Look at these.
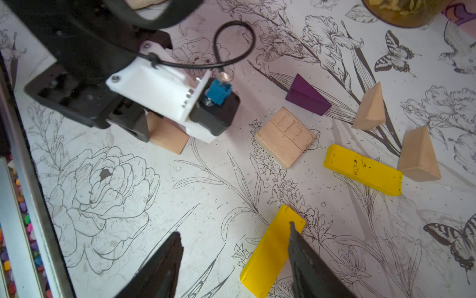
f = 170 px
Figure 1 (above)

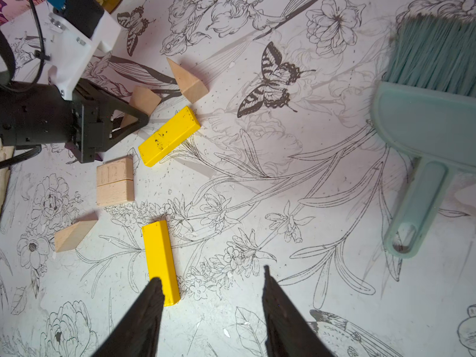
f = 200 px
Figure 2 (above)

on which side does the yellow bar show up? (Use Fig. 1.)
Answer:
right
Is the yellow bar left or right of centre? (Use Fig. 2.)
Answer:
left
